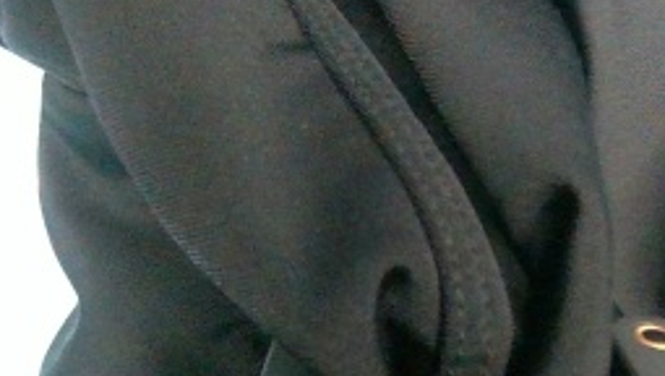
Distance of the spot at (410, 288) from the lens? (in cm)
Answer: around 7.0 centimeters
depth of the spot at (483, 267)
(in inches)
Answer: around 2.7 inches
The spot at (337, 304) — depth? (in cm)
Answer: around 7.0 centimeters
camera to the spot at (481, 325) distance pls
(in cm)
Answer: around 6.7 centimeters
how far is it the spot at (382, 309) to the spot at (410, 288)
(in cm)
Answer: around 0.4 centimeters
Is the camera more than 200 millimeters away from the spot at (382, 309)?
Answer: no
